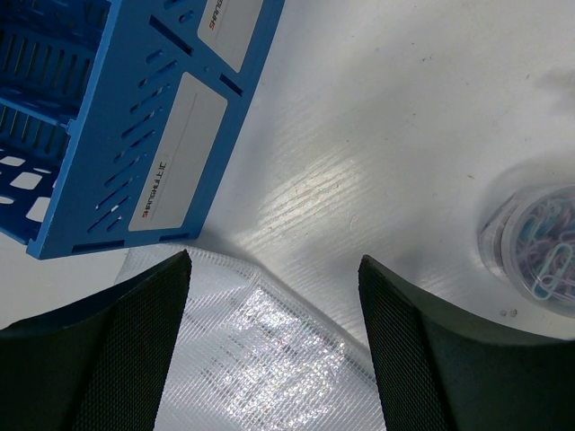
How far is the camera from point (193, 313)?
254 millimetres

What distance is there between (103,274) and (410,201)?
24.1 cm

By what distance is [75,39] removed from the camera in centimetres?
26.8

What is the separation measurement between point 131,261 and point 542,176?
0.269 meters

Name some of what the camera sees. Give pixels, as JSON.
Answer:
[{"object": "clear mesh pouch", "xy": [260, 359]}]

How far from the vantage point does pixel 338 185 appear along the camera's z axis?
9.08 inches

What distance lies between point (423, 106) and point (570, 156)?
0.084m

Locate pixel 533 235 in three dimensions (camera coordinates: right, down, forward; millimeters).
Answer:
(113, 8, 159)

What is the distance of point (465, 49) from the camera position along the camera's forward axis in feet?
0.684

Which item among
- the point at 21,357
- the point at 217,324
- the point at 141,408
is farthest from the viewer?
the point at 217,324

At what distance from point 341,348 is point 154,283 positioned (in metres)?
0.154

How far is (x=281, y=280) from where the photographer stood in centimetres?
24.2

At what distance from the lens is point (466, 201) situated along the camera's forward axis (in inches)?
8.25

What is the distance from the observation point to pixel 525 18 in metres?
0.200

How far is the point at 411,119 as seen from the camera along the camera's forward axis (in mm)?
217

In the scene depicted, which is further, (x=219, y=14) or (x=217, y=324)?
(x=217, y=324)

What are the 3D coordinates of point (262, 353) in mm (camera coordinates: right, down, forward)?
(-16, 93, 242)

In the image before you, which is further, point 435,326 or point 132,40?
point 132,40
